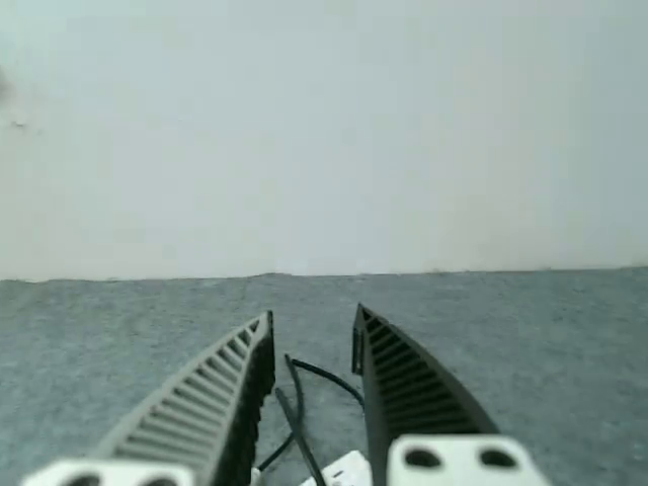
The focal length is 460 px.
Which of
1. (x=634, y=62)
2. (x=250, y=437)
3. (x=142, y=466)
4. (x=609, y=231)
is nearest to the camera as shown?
(x=142, y=466)

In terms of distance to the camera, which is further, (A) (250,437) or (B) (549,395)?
(B) (549,395)

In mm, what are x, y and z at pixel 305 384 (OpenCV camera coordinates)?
(-15, 111, 365)

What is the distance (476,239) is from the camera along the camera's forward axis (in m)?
0.50

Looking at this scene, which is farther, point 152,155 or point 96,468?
point 152,155

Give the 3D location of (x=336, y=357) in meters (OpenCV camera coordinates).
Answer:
(0.011, 0.097, 0.391)

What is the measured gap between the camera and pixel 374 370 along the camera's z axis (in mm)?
107

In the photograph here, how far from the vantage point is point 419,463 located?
7.7 centimetres

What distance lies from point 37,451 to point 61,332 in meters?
0.15

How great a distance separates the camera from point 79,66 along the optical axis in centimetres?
42.8

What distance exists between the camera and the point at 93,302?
0.50 meters

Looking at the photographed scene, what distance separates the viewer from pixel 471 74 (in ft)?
1.36

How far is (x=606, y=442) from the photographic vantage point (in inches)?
11.60

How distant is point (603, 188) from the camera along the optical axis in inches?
18.06

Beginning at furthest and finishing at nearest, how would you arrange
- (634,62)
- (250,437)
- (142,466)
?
(634,62) > (250,437) > (142,466)

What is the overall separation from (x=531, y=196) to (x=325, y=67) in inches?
9.64

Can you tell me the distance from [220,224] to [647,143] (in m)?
0.43

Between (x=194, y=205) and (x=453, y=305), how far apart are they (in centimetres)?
28.7

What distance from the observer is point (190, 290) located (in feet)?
1.67

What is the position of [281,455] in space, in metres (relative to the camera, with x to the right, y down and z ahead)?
(-0.028, 0.140, 0.306)

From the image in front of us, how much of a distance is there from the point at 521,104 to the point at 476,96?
0.04 metres

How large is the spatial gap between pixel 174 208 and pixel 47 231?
0.496ft

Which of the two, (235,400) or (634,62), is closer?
(235,400)
